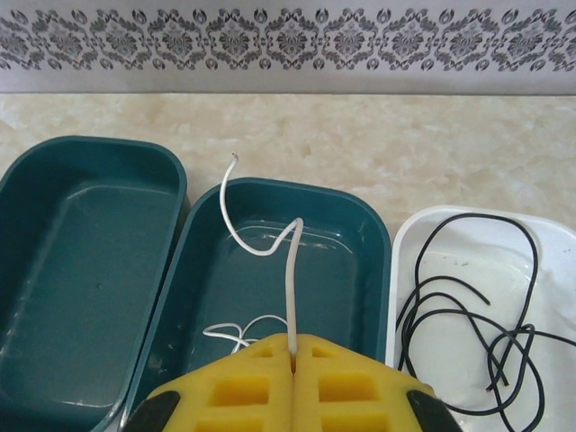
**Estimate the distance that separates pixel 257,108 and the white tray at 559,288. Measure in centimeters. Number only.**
34.8

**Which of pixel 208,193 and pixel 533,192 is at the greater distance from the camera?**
pixel 533,192

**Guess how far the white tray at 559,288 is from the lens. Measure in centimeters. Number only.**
29.7

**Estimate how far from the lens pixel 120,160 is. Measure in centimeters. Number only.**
34.0

